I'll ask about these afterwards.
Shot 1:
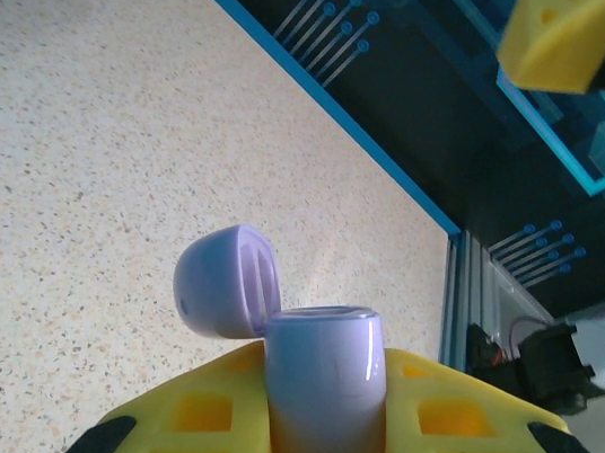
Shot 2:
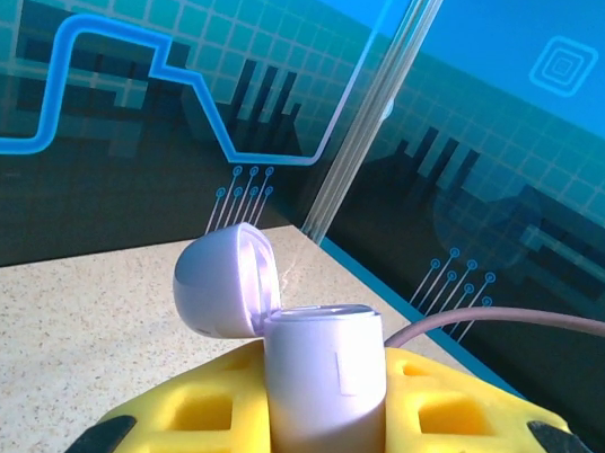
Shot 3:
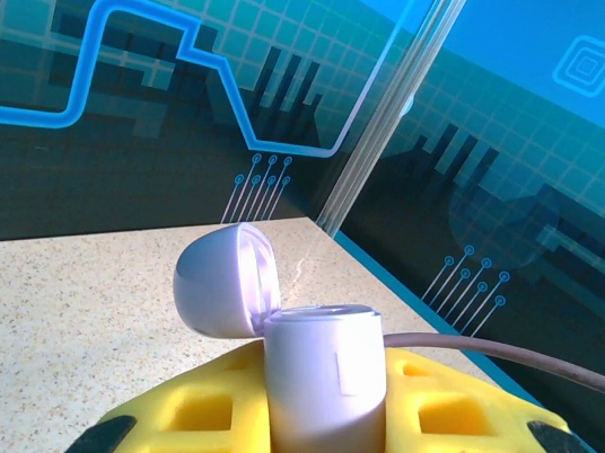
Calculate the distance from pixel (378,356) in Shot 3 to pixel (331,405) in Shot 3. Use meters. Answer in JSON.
{"answer_m": 0.011}
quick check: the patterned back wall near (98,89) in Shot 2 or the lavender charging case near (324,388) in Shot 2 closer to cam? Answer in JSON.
{"answer": "lavender charging case"}
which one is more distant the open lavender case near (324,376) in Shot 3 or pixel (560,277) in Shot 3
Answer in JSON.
{"answer": "pixel (560,277) in Shot 3"}
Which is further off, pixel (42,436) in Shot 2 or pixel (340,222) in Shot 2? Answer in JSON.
{"answer": "pixel (340,222) in Shot 2"}
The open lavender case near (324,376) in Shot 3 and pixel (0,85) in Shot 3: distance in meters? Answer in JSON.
{"answer_m": 0.472}
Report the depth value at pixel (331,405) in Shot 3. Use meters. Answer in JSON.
{"answer_m": 0.065}
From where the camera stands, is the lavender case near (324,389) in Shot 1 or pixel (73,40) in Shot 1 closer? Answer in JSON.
{"answer": "lavender case near (324,389) in Shot 1"}
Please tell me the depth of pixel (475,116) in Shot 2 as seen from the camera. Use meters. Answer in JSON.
{"answer_m": 0.727}
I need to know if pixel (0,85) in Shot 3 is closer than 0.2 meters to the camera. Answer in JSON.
{"answer": false}
